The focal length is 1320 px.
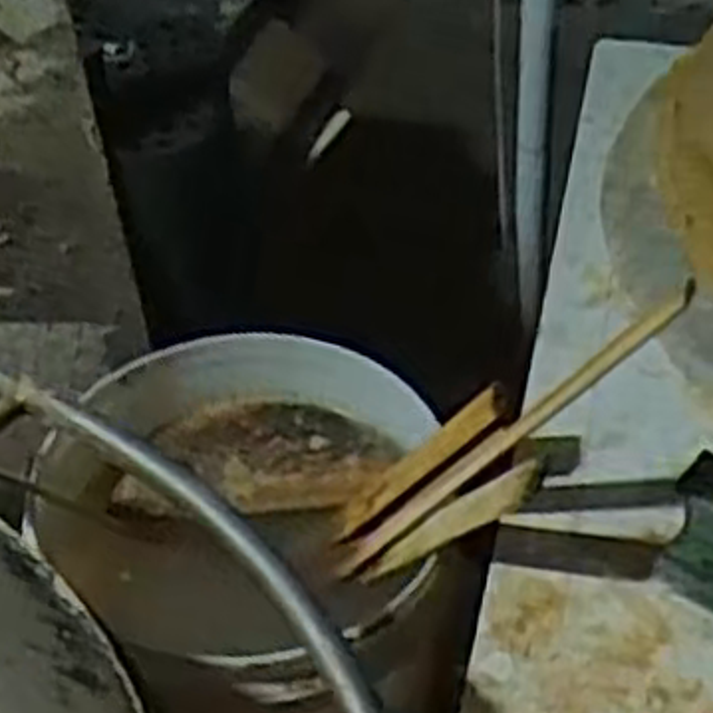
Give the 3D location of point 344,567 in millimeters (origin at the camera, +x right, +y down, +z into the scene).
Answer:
(-8, 143, 898)

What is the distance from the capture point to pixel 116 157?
100.5 cm

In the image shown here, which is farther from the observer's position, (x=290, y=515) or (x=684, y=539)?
(x=290, y=515)

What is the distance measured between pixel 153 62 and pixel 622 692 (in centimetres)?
63.9

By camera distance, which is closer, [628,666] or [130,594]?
[628,666]

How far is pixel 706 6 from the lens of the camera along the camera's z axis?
2.377 m

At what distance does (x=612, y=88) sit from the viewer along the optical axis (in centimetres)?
116.4

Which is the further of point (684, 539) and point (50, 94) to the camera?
point (50, 94)

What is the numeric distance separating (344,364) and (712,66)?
0.429m

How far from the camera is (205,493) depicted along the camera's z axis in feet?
2.236

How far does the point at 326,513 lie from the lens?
36.72 inches

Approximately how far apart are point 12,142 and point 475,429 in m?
0.406

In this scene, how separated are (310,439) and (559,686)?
11.72 inches

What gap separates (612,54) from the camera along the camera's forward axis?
3.875 ft

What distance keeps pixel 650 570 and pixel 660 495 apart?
69 mm

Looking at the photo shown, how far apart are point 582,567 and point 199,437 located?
312 mm

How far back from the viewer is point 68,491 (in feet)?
3.014

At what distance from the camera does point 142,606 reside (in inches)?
35.24

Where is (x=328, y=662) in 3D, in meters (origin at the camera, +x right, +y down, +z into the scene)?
(-0.013, 0.140, 0.607)

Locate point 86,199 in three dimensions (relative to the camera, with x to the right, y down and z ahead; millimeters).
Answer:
(-208, -121, 1009)

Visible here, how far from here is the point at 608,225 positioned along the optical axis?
3.392 ft
